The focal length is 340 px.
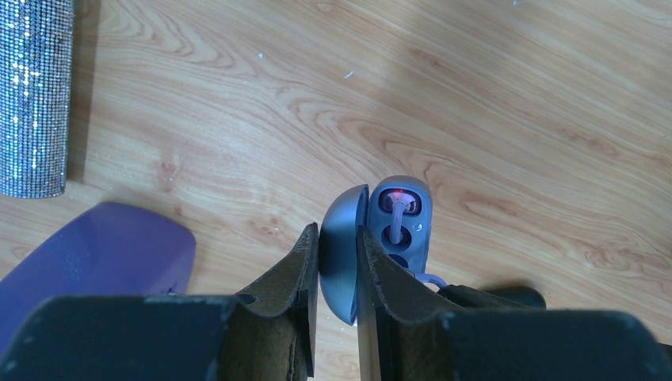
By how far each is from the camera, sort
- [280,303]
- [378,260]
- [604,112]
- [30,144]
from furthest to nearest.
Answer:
[604,112] → [30,144] → [378,260] → [280,303]

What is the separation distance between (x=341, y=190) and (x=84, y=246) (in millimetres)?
183

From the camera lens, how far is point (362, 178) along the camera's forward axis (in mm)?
275

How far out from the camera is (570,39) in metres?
0.25

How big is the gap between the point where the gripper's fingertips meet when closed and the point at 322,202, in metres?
0.13

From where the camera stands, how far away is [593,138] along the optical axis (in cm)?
26.9

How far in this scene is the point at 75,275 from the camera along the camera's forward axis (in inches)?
8.19

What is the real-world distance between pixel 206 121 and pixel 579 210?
313 mm

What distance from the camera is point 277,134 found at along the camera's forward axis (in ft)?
0.86

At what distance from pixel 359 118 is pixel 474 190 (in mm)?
111

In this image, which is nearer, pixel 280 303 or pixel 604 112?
pixel 280 303

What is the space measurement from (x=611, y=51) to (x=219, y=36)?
0.28m

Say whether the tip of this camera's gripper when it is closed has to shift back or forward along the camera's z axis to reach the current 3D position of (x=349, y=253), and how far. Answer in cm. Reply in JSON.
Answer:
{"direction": "back", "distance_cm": 1.9}

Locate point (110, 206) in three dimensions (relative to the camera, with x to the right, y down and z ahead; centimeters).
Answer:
(-18.3, 1.0, 26.9)

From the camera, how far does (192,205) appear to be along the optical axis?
0.28 m

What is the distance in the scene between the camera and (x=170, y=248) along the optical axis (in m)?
0.26

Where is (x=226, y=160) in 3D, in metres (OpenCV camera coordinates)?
(-0.090, -0.026, 0.267)

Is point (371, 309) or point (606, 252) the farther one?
point (606, 252)

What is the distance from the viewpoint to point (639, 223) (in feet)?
0.96

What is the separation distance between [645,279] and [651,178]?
100 millimetres

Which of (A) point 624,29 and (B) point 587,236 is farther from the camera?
(B) point 587,236

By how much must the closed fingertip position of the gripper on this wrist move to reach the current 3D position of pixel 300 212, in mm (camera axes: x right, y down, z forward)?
(-33, -2, 133)

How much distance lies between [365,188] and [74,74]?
9.60 inches

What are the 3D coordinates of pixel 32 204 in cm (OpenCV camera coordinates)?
(-25.0, 0.9, 27.4)

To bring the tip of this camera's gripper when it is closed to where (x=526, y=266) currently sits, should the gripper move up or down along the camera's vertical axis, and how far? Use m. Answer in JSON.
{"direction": "down", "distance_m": 0.047}

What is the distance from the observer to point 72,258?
217 mm

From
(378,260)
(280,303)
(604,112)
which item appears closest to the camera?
(280,303)
